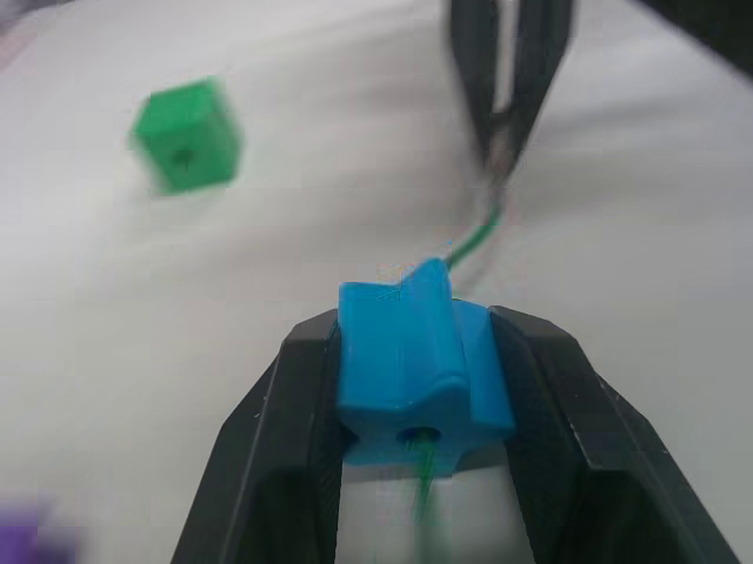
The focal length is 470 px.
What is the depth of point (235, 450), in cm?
6.2
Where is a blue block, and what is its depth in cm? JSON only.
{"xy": [412, 364], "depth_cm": 7.6}
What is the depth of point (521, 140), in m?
0.125
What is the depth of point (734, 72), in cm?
16.3
